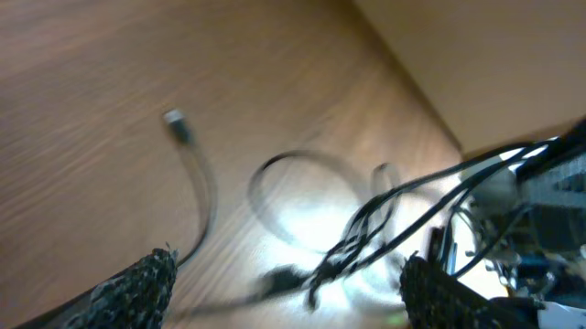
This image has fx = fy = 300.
What's the distance from my viewpoint to pixel (335, 110), in cm? Digits only.
53.4
Which of pixel (392, 247) and pixel (221, 132) is at the front, depth-wise?
pixel (221, 132)
Would you say pixel (254, 52) is behind pixel (147, 270), depth-wise, from the camera's view?
Yes
Checking: how far is pixel (282, 158) from pixel (221, 132), in cm? Digits only.
9.4
